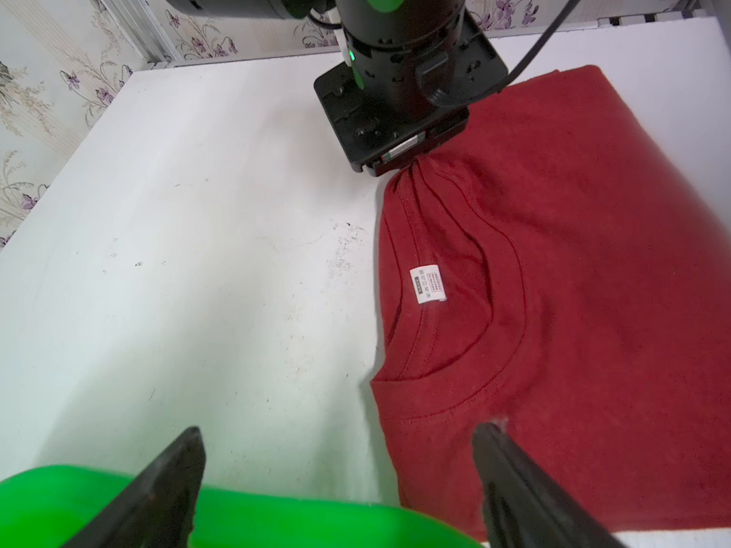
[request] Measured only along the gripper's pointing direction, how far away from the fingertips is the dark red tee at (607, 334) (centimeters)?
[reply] 8.0 centimeters
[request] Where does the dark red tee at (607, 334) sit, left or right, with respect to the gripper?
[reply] right
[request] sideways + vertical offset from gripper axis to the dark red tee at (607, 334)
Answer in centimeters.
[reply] right 14.9 centimeters / down 2.9 centimeters
